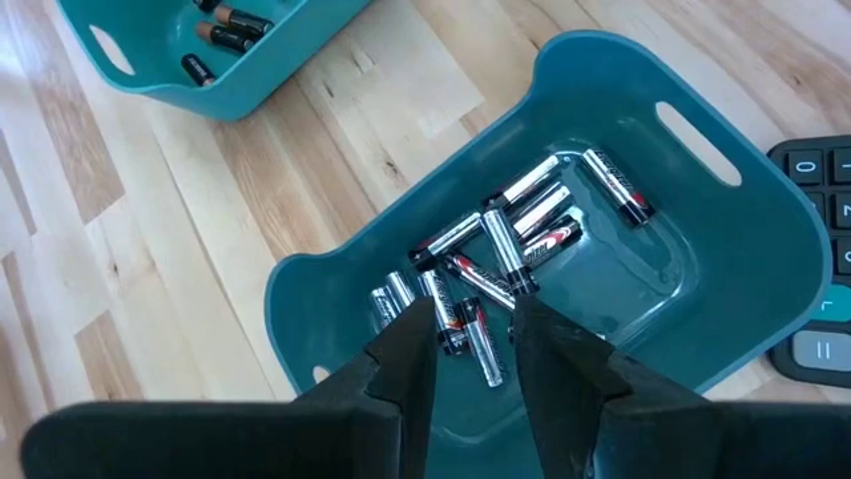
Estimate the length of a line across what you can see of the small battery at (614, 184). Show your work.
Real span ≈ 4.8 cm
Opposite edges: (586, 152), (646, 222)
Span in pixels = √((646 - 586)² + (222 - 152)²) = 92 px
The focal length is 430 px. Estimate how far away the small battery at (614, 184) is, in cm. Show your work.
Distance = focal length · real span / span in pixels = 430 · 4.8 / 92 = 22.4 cm
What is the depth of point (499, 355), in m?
0.241
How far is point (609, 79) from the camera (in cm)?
19.3
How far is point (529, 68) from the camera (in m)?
0.266
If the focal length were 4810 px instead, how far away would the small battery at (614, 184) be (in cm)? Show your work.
Distance = focal length · real span / span in pixels = 4810 · 4.8 / 92 = 251.0 cm
